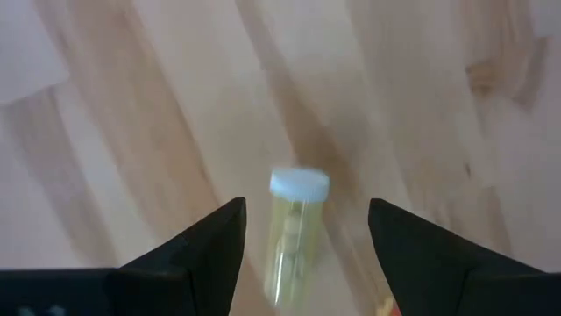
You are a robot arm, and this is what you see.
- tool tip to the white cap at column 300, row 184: 2.5 centimeters
